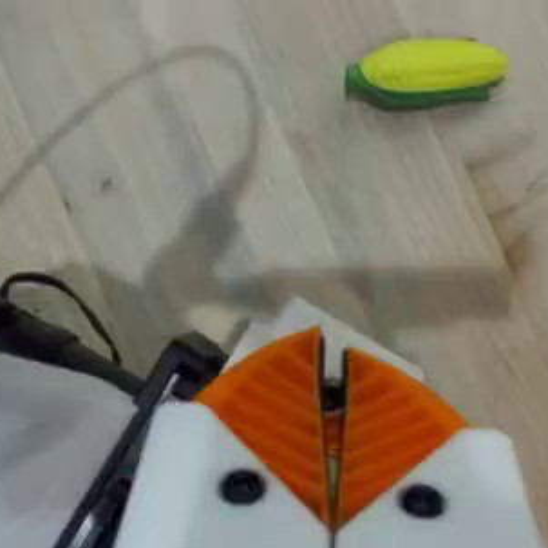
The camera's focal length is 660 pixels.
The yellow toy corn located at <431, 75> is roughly 0.037 m across.
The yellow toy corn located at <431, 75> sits 0.361 m from the camera.
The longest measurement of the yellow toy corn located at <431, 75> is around 0.090 m.
